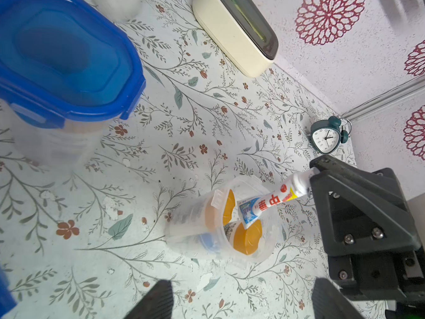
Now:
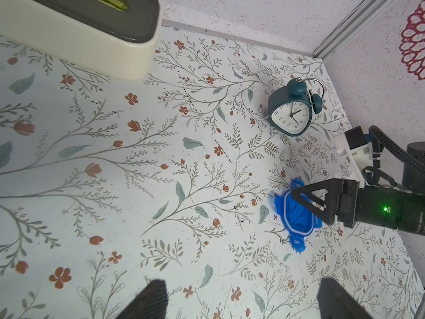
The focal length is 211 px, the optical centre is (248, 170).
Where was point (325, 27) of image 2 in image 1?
[355, 100]
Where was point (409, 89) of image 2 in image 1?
[405, 159]
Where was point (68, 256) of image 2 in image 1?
[206, 142]
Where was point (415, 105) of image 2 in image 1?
[407, 172]
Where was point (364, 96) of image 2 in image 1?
[372, 156]
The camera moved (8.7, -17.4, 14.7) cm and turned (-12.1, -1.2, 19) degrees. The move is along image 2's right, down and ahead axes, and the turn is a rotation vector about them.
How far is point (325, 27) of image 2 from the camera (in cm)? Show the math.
Match in image 1: (355, 100)
Lens distortion: small, but non-square pixels can throw off triangulation
Estimated depth: about 59.9 cm
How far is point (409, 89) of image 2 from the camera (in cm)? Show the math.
Match in image 1: (405, 159)
Lens distortion: small, but non-square pixels can throw off triangulation
Estimated depth: about 55.4 cm
